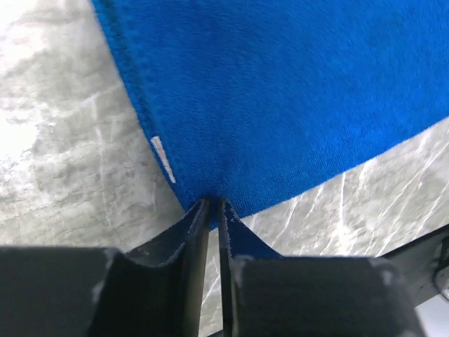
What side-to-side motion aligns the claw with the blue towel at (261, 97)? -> 24 mm to the right
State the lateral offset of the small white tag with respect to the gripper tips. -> 26 mm to the left
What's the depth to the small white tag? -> 127 mm
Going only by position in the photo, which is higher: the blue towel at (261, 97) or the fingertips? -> the blue towel at (261, 97)
